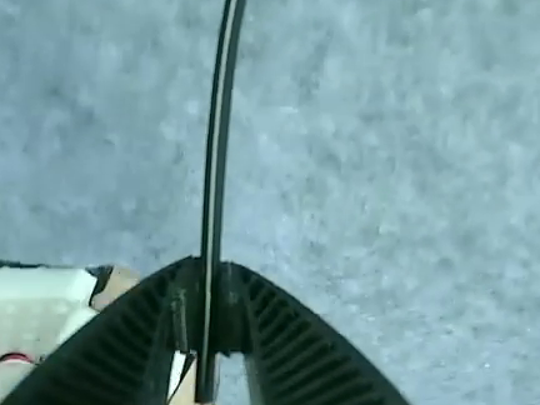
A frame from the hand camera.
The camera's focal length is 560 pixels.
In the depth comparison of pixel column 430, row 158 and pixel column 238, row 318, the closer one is pixel column 238, row 318.
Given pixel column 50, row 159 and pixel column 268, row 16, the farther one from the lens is pixel column 50, row 159.
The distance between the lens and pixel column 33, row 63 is 17 cm.
